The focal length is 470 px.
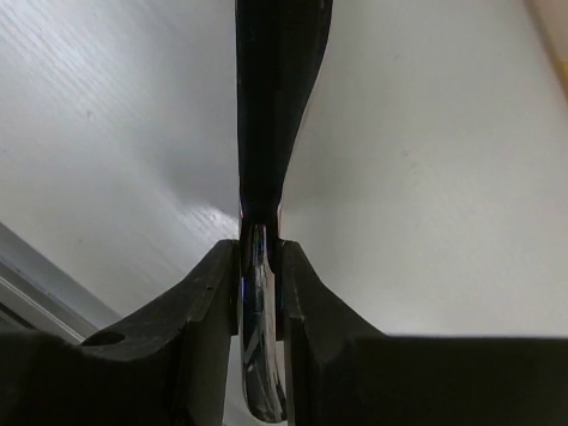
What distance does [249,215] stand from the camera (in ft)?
0.450

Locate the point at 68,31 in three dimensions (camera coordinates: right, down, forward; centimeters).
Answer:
(-6.0, -5.0, 12.7)

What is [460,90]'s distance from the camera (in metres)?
0.146

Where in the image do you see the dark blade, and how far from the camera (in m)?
(277, 64), 0.110 m

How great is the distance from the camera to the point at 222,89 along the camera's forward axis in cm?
13.8

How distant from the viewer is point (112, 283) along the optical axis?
0.558ft

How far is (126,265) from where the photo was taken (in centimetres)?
16.7

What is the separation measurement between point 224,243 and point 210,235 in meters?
0.021

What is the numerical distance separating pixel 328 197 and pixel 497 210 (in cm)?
6.3

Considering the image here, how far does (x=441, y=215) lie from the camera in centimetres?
16.8

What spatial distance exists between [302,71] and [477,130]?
0.072m

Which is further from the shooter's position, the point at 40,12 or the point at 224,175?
the point at 224,175

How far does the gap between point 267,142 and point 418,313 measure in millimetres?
106

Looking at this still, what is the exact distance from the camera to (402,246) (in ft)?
0.569

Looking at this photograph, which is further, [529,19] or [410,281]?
[410,281]

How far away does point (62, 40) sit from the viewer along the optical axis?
128 mm

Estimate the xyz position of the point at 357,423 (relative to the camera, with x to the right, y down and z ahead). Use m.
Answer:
(0.005, 0.014, 0.031)

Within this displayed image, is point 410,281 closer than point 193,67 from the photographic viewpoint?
No
